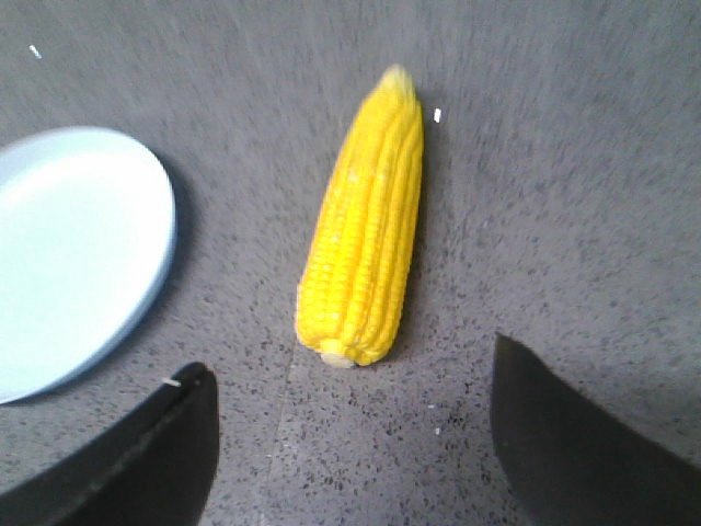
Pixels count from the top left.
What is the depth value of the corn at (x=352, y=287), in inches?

9.4 in.

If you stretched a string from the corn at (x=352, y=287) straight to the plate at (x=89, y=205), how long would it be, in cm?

21.0 cm.

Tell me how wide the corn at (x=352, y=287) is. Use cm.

4.7 cm.

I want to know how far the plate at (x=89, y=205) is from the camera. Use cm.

35.4 cm.

